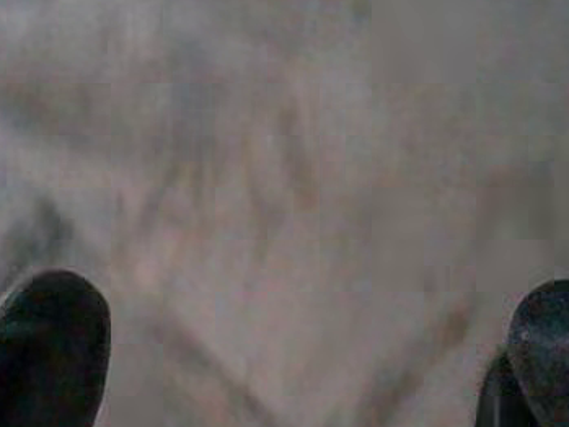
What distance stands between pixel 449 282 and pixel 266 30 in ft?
1.094

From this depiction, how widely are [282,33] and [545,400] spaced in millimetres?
673

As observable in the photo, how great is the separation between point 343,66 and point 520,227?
246 mm

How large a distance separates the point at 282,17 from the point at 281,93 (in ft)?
0.276

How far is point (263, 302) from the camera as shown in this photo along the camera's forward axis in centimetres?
70.7

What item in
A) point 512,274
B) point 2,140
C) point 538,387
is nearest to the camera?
point 538,387

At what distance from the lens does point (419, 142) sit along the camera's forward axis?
0.682 metres

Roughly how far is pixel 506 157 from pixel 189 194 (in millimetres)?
331

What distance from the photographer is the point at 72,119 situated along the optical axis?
2.555 feet

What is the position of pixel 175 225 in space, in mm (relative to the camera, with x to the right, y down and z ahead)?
(-122, 15, 738)

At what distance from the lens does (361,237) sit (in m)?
0.688

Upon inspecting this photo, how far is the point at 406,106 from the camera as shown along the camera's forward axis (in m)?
0.689

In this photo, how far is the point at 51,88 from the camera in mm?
790

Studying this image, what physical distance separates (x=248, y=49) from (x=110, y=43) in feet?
0.554

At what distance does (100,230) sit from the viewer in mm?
758

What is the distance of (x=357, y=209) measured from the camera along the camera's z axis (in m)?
0.691

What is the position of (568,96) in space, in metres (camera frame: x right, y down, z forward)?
(0.276, -0.112, 0.657)

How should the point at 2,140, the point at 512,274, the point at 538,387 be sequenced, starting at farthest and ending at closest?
the point at 2,140 > the point at 512,274 > the point at 538,387

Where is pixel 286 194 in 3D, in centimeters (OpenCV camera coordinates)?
(0.1, -1.9, 71.1)

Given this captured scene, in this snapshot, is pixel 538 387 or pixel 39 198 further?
pixel 39 198

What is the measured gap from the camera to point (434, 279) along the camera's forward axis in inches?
26.20
